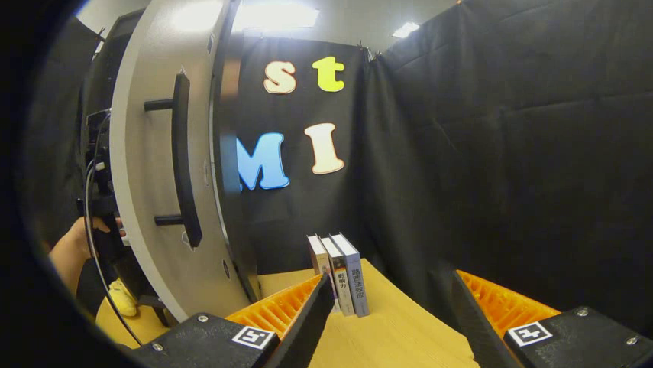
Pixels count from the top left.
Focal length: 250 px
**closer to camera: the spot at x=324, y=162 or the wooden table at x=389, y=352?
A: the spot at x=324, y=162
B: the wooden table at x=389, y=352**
B

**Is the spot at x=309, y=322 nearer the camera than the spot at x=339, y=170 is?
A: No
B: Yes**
B

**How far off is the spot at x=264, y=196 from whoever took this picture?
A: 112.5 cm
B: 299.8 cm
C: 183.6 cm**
A

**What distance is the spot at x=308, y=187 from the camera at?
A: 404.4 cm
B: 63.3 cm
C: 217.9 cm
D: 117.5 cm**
D

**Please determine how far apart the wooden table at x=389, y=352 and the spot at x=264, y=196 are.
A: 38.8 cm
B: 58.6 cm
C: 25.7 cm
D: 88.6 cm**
D

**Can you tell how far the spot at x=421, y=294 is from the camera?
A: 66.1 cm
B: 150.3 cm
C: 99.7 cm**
C

